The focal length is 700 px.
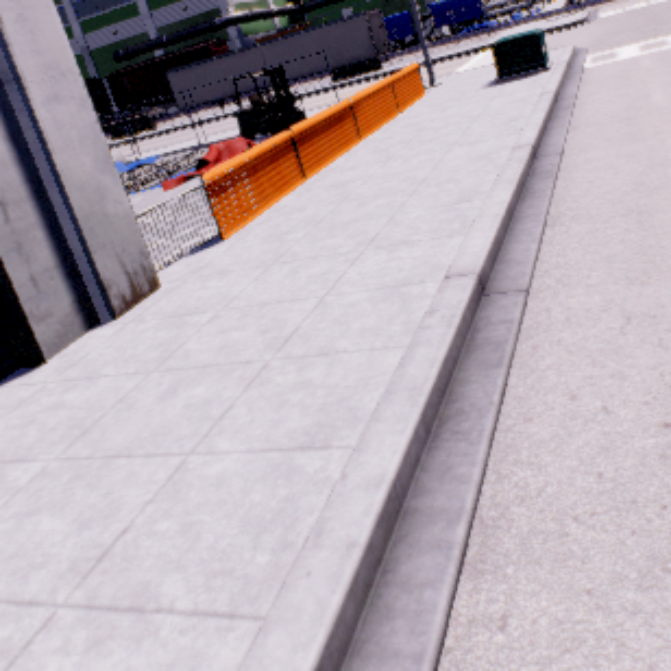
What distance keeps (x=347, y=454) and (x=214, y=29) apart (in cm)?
6073

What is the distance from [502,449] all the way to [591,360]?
1111 mm

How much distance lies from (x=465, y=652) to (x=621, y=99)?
12.5 m

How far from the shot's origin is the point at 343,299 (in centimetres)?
678

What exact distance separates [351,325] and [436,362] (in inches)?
50.7

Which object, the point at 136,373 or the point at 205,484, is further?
the point at 136,373

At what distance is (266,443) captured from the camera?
481 centimetres

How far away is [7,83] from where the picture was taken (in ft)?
23.9

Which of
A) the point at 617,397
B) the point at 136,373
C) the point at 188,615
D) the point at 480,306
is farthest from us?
the point at 136,373

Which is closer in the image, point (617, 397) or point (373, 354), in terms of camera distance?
point (617, 397)

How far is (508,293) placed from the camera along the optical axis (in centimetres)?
625

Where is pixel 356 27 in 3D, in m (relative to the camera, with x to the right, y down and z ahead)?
(1.25, -18.66, 39.54)

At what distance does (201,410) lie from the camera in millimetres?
5537

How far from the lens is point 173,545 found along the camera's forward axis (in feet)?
13.6

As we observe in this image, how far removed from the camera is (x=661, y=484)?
3.75 metres

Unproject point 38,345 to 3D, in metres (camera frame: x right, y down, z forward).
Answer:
(-3.11, 0.04, 7.58)

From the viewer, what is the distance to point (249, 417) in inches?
205

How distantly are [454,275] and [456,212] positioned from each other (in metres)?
2.15

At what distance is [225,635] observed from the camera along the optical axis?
342 centimetres

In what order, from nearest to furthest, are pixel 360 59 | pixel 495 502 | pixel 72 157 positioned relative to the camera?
pixel 495 502 < pixel 72 157 < pixel 360 59

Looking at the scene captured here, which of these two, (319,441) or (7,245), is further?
(7,245)

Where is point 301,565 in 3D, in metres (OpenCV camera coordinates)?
(-0.15, 1.07, 3.63)

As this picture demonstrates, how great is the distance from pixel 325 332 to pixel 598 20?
109ft
